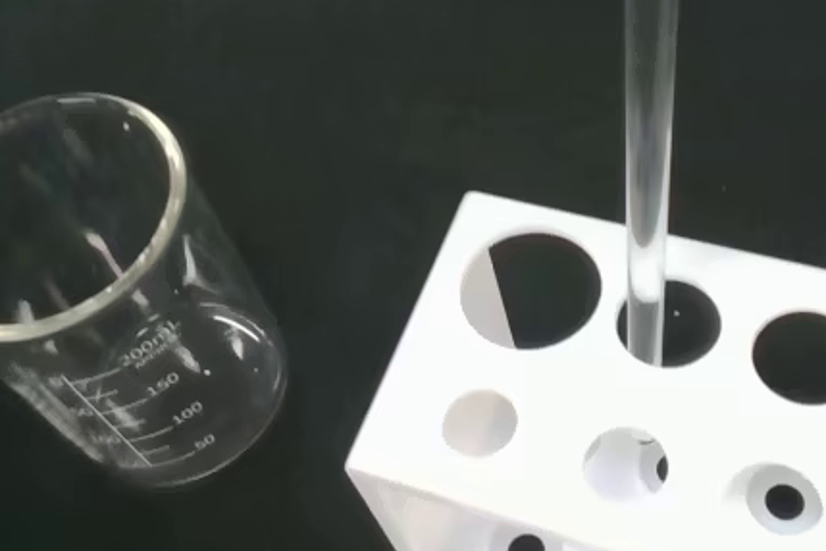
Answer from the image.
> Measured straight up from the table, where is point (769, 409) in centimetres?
Its height is 8.7 cm.
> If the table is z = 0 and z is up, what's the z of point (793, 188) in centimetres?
It's 0.0 cm up.
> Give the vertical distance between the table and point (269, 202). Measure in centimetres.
It's 0.0 cm up.
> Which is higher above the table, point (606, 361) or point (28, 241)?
It's point (606, 361).
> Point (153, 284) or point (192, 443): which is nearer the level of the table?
Point (192, 443) is lower.
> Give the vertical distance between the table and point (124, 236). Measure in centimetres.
It's 5.0 cm up.
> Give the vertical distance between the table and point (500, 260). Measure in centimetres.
It's 7.8 cm up.
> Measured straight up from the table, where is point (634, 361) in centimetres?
Its height is 8.8 cm.
